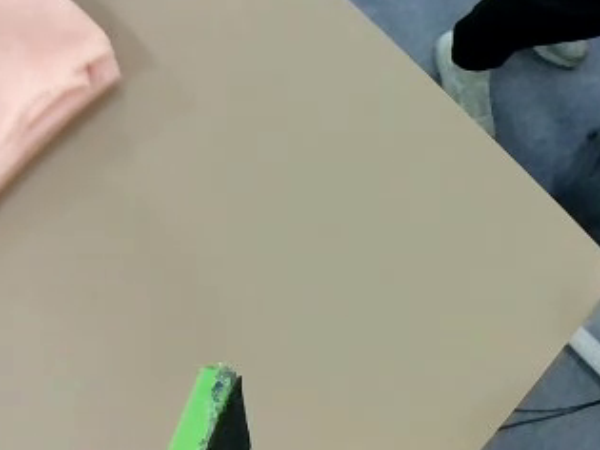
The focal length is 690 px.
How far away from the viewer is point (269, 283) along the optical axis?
681mm

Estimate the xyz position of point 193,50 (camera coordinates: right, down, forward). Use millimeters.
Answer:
(-116, -183, 712)

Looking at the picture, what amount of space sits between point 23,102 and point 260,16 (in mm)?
269

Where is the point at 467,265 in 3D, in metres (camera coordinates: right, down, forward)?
(0.173, 0.043, 0.699)

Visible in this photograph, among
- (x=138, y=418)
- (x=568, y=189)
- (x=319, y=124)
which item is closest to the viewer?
(x=138, y=418)

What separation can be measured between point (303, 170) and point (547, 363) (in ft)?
1.078

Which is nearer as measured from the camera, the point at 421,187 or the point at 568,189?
the point at 421,187

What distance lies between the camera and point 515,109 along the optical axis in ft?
5.507

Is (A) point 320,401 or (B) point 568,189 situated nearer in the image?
(A) point 320,401

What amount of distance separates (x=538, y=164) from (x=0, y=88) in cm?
137.0

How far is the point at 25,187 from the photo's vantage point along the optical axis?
67.7 centimetres

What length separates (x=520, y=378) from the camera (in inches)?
26.93

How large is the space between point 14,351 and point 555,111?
57.94 inches

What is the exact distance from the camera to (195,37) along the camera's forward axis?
71.5 centimetres

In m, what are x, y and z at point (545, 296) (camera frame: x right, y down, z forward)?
(0.260, 0.078, 0.700)

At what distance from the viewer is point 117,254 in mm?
674

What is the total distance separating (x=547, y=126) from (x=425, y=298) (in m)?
1.159

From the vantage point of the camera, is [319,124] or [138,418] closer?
[138,418]

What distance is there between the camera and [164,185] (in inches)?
27.10

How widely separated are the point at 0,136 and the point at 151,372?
26.7 cm

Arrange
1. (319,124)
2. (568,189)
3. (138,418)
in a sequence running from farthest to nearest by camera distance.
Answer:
(568,189) → (319,124) → (138,418)

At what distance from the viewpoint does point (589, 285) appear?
706 mm

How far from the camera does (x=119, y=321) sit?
66.3cm
